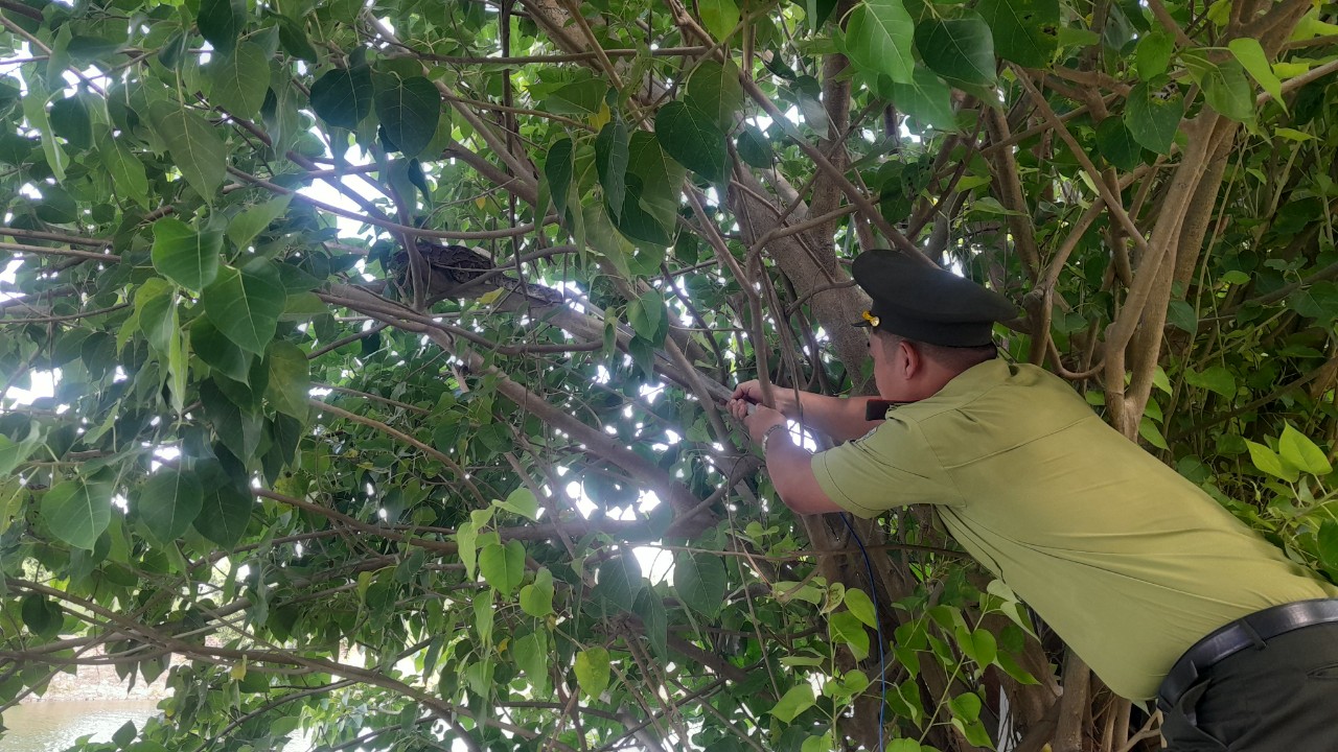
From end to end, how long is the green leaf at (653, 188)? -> 0.13 m
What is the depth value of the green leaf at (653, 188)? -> 1.25 m
